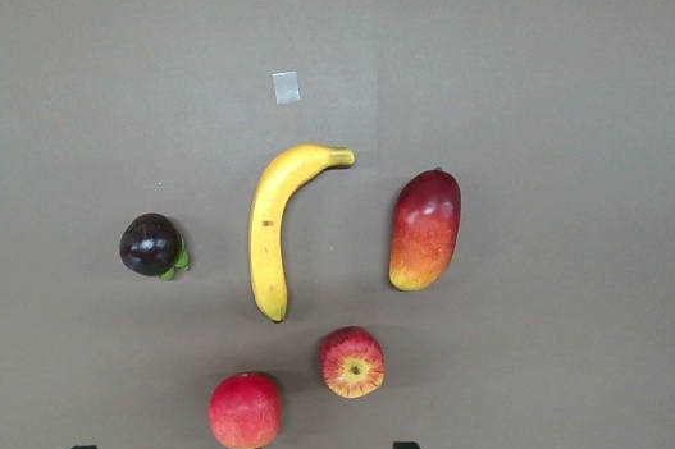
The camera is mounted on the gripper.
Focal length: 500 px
The depth of the banana at column 300, row 163 is 479 millimeters.
The apple at column 351, row 358 measures 61 millimeters across.
Looking through the camera, the apple at column 351, row 358 is about 483 millimeters away.
